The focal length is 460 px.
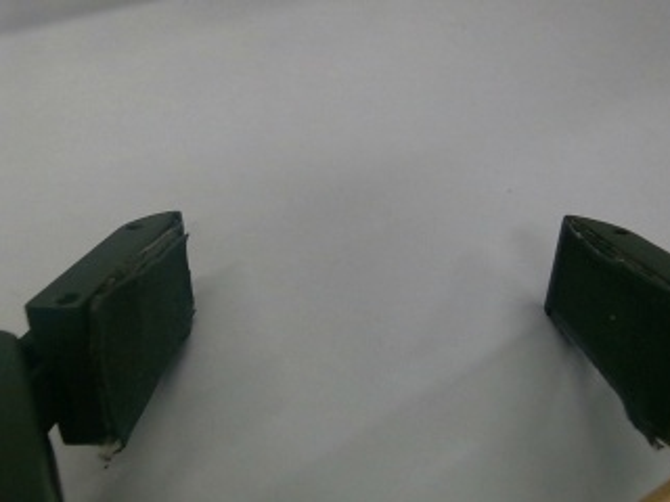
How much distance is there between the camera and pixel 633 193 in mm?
125

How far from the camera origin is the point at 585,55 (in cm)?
16.1

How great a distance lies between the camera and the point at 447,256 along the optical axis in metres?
0.113

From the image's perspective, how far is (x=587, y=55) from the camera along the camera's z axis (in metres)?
0.161

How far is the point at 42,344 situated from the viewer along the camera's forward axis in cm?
6.0

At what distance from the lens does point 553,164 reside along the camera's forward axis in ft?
0.431

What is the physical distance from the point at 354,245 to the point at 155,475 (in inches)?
2.57

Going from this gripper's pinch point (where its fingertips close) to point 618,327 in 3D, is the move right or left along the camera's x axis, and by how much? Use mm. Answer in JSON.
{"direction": "right", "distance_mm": 34}

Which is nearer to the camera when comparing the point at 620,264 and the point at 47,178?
the point at 620,264

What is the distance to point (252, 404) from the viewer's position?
93 millimetres

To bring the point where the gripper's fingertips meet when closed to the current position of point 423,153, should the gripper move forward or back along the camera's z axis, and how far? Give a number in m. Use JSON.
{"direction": "forward", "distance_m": 0.021}

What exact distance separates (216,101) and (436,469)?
121 millimetres

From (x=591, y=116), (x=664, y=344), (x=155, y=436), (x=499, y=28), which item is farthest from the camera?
(x=499, y=28)

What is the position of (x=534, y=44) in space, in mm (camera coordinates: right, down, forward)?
(73, -75, 164)

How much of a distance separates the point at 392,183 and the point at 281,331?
0.052 m

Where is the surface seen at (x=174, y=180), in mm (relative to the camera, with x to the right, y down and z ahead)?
(-44, -19, 126)

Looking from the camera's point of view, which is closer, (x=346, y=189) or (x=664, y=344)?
(x=664, y=344)

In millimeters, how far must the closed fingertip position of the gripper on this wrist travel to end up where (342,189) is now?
25

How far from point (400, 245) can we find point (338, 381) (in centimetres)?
3.8

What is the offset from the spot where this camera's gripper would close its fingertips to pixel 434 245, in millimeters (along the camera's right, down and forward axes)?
(14, -3, 3)

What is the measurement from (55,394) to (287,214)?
0.230 feet

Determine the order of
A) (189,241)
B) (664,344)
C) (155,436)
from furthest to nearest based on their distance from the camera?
(189,241) → (155,436) → (664,344)

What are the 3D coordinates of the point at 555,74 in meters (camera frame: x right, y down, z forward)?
(0.076, -0.061, 0.155)

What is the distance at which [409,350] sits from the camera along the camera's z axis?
0.099 m

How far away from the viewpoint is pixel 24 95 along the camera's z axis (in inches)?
5.72

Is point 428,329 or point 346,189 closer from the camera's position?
point 428,329

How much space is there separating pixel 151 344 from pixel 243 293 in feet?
0.108
